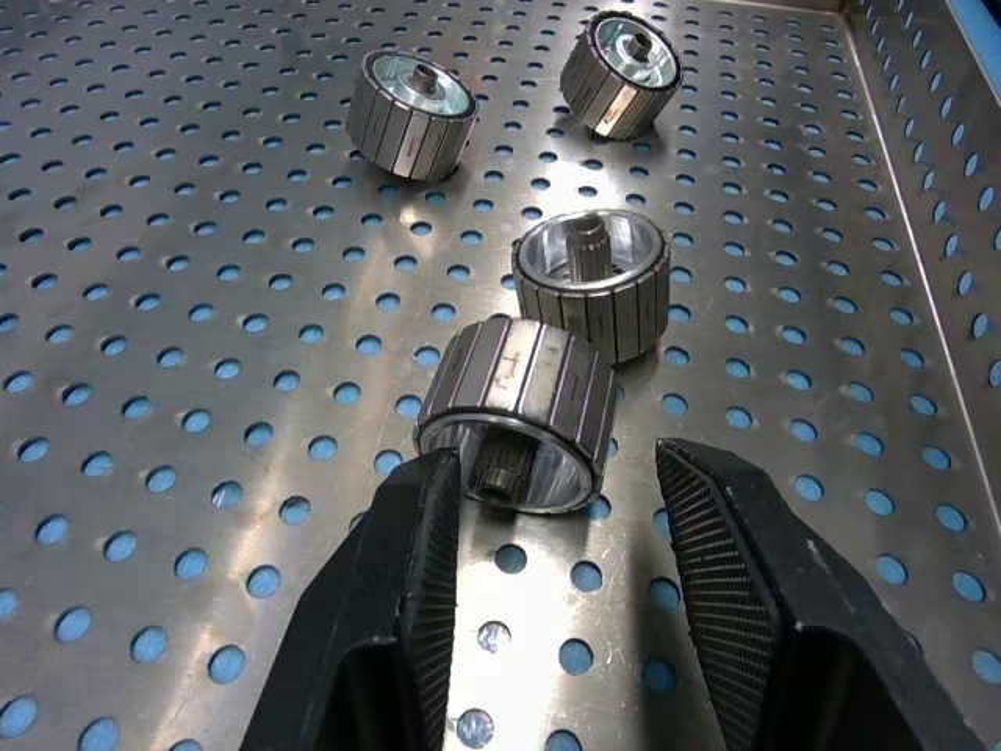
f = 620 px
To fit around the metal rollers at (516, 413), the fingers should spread 35 millimetres.
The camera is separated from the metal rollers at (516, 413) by 103 millimetres.
